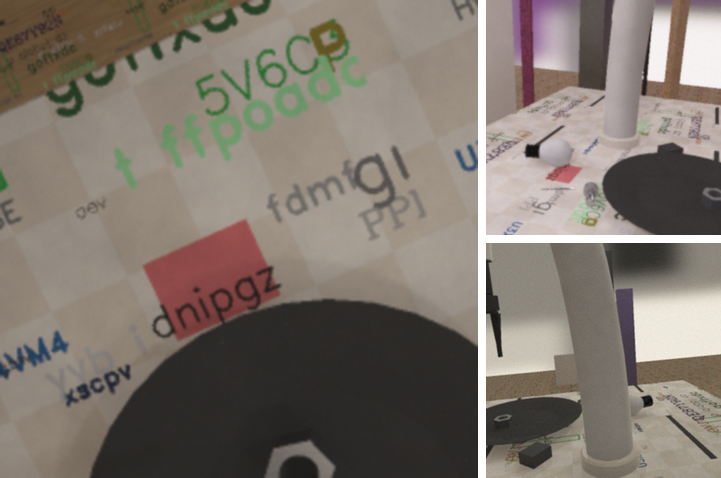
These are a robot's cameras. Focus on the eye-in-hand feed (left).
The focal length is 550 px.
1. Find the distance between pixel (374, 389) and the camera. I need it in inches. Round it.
11 inches
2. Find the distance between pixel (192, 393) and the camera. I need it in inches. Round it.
12 inches
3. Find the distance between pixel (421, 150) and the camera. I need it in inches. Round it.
11 inches
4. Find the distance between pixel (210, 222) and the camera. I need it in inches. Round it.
12 inches
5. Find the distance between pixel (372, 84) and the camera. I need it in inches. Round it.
11 inches
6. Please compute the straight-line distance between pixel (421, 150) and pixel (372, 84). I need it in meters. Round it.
0.04 meters
